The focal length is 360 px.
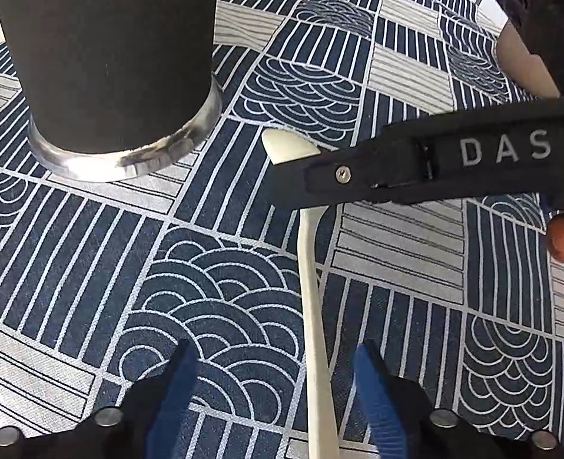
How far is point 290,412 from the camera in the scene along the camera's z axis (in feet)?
0.417

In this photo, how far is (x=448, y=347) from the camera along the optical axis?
152 mm

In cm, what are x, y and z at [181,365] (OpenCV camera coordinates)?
(-2.9, 3.9, 9.7)

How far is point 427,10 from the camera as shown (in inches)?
13.76

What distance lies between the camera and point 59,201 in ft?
0.503

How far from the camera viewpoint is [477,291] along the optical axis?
0.171 meters

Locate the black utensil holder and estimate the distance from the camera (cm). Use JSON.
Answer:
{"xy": [104, 9], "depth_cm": 9.9}

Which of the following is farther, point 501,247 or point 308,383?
point 501,247

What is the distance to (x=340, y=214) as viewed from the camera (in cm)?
17.8

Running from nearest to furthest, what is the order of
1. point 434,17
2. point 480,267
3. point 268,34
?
point 480,267
point 268,34
point 434,17

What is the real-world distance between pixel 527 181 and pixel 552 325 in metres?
0.172

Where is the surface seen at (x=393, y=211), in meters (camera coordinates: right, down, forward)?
(0.059, -0.010, 0.186)

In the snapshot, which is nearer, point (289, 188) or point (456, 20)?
point (289, 188)

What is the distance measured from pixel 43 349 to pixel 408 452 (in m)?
0.137

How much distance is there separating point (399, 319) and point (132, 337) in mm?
116

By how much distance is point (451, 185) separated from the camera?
72 mm

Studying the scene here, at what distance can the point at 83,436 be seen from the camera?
2.46 inches

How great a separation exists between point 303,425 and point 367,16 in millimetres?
354
